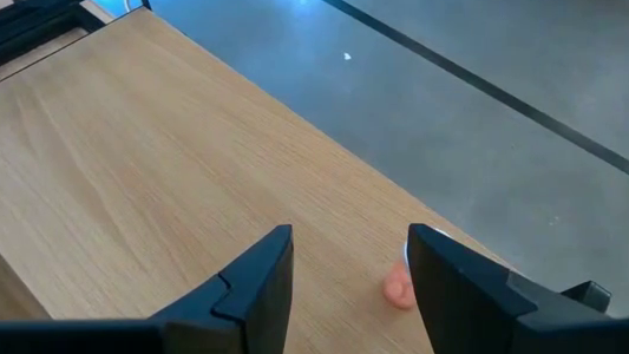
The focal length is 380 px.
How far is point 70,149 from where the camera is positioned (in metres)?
0.264

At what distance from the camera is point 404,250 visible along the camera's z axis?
24.0cm

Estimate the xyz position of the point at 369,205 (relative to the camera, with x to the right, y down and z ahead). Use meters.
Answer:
(0.037, 0.019, 0.256)

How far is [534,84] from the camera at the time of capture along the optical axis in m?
1.738

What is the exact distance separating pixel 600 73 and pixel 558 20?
0.397 metres

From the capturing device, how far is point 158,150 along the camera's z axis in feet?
0.879

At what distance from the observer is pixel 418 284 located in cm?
9.6

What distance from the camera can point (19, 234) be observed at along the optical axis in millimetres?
230

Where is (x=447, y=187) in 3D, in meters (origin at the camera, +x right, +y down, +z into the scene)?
(0.495, 0.038, 1.408)

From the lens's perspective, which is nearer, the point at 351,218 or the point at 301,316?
the point at 301,316

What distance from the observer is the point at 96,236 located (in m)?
0.232

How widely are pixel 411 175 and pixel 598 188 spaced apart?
745 millimetres

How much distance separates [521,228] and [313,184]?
1310 mm

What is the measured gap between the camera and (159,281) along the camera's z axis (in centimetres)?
22.1

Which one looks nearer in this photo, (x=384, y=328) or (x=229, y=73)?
(x=384, y=328)

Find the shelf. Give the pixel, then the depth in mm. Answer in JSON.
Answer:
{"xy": [149, 162], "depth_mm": 262}

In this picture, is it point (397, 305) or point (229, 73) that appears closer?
point (397, 305)

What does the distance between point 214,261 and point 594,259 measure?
1.490 meters
